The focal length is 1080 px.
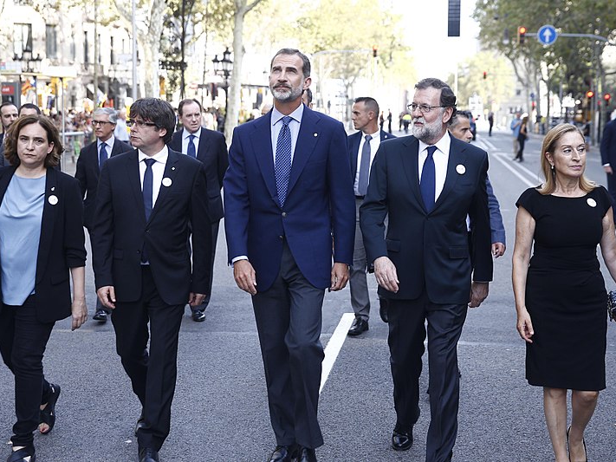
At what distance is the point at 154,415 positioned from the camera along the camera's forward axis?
207 inches

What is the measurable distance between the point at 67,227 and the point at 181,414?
1.42 meters

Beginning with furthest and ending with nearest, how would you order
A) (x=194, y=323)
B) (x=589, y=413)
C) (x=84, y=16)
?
(x=84, y=16)
(x=194, y=323)
(x=589, y=413)

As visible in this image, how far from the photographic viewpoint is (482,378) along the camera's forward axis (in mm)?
7099

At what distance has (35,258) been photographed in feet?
17.4

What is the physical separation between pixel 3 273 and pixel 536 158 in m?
37.7

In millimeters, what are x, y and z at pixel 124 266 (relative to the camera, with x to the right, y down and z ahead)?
(-912, 176, 5355)

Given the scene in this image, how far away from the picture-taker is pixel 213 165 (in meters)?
9.70

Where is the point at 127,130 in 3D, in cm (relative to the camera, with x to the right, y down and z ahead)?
(-522, -291, 3124)

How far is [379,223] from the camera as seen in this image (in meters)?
5.19

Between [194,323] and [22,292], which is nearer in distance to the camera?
[22,292]

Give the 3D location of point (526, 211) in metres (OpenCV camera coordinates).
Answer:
(1.01, -0.09, 5.01)

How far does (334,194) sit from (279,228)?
318 mm

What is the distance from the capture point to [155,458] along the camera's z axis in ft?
17.3

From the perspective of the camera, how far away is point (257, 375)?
7.14 m

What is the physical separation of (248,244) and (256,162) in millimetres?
402

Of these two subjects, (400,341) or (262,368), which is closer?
(400,341)

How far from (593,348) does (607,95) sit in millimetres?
52923

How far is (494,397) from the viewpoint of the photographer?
260 inches

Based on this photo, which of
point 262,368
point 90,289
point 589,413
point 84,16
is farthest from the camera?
point 84,16

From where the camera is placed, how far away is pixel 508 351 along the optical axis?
26.0 feet

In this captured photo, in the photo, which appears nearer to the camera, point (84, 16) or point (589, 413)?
point (589, 413)

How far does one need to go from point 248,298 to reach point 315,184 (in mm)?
5105
